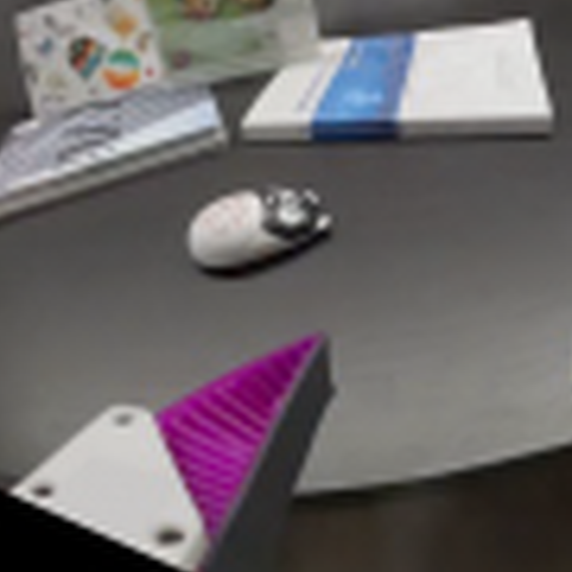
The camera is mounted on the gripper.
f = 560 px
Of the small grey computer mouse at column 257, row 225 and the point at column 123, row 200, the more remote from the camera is the point at column 123, row 200.
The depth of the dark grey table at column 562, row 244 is 345 mm.
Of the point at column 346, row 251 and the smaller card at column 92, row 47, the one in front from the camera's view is the point at column 346, row 251.
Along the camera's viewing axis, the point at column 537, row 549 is 935 mm out.
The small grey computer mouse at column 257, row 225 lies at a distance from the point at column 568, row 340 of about 221 mm.
